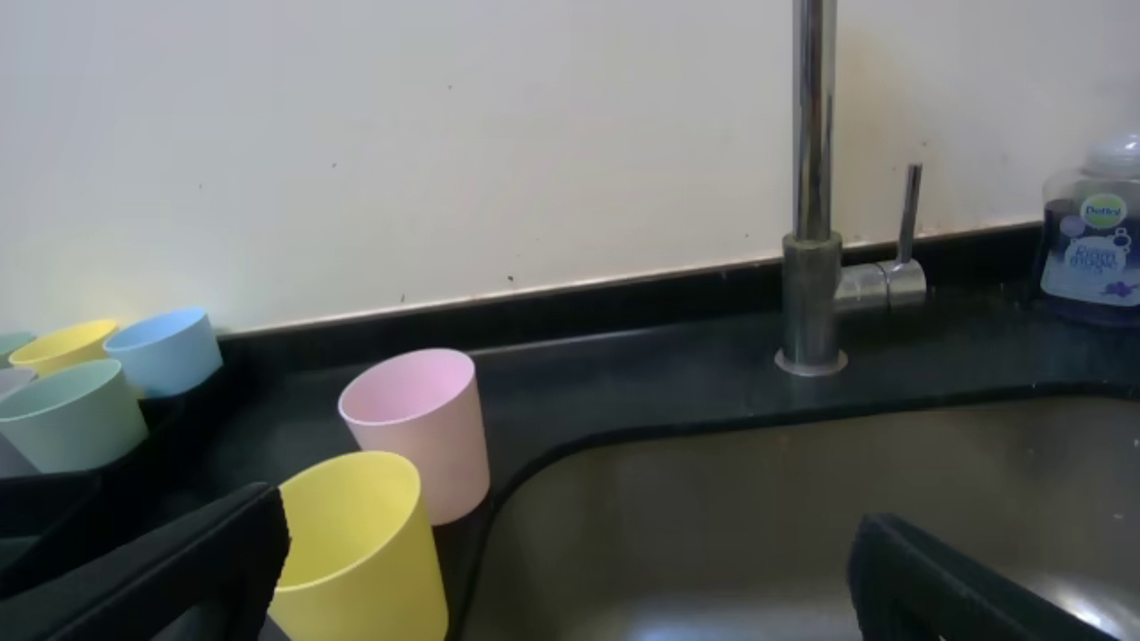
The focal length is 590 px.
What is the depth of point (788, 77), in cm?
41.6
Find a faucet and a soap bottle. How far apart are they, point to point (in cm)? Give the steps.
Faucet: at (829, 291), depth ≈ 36.9 cm
Soap bottle: at (1087, 276), depth ≈ 39.2 cm
Gap across the image ≈ 18.6 cm
Depth gap = 39.2 − 36.9 = 2.3 cm
Distance = √(gap across the image² + depth gap²) = √(18.6² + 2.3²) = 18.7 cm
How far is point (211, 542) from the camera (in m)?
0.08
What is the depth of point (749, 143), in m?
0.44
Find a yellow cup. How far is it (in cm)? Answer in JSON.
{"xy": [358, 590], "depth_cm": 21.2}
